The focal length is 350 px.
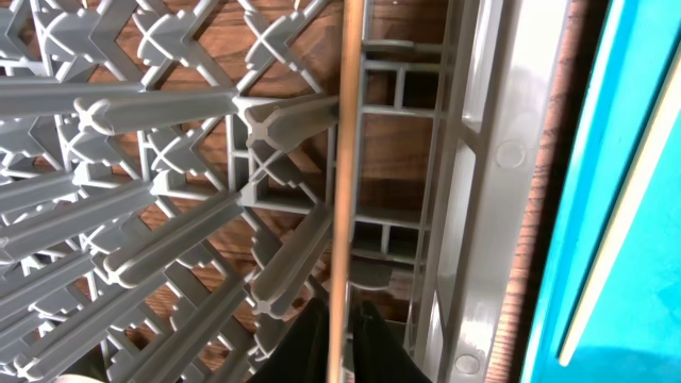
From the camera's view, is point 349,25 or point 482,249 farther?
point 349,25

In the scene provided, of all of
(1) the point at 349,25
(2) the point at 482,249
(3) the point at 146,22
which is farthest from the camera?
(3) the point at 146,22

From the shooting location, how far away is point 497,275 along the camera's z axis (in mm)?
74

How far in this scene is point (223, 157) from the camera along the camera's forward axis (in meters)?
0.182

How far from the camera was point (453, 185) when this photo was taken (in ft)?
0.349

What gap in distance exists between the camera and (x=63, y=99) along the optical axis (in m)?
0.144

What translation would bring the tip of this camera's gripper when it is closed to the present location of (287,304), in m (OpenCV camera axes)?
(-0.015, 0.001, 0.010)

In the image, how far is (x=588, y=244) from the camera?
16.4 centimetres

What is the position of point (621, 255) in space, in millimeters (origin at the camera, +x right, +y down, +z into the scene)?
(133, 30, 162)

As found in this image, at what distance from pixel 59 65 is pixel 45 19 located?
2.1 cm

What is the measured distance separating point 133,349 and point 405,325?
187 millimetres

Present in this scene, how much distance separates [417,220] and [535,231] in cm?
5.9

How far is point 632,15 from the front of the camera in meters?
0.133

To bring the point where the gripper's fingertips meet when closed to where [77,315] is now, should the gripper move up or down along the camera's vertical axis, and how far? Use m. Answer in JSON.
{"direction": "down", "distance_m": 0.025}

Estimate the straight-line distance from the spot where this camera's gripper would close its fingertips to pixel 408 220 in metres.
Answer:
0.082

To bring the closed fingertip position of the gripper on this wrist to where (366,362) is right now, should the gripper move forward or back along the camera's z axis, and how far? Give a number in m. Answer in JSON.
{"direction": "back", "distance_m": 0.029}

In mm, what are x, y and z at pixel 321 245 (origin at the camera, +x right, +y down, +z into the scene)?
(-8, 22, 141)

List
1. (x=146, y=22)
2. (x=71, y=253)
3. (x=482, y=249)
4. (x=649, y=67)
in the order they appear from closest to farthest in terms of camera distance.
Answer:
1. (x=482, y=249)
2. (x=649, y=67)
3. (x=146, y=22)
4. (x=71, y=253)

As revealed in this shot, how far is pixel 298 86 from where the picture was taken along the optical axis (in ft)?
0.531

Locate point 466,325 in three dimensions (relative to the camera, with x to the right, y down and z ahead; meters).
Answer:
(0.029, 0.030, 0.079)

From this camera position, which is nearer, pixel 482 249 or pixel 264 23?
pixel 482 249

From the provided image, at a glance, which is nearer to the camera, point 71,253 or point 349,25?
point 349,25

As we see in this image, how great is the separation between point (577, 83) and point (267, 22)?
138mm

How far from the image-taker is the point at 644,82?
14.0cm

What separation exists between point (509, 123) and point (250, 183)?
0.443 ft

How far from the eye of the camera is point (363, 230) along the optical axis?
17.9 cm
